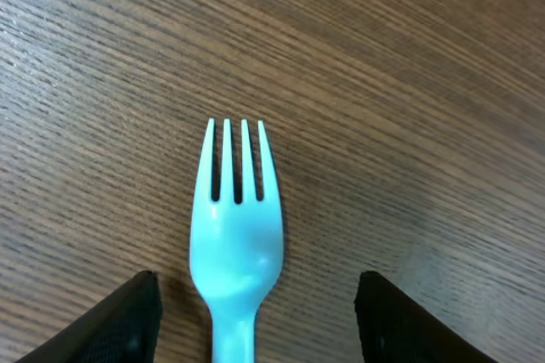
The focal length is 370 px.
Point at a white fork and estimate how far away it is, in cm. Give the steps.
Position in the image: (237, 236)
Endpoints: (190, 240), (282, 240)
Span in pixels = 282 − 190 = 92 px
True span ≈ 2.7 cm
Distance = focal length × true span / span in pixels = 370 × 2.7 / 92 = 10.9 cm
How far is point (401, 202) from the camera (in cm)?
12.3
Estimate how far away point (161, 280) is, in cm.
10.7
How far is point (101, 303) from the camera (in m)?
0.074
